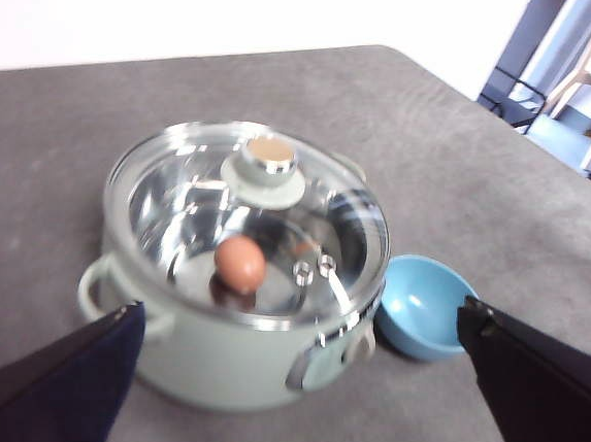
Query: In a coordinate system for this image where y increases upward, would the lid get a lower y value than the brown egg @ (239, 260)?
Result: No
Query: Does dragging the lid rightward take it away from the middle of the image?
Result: No
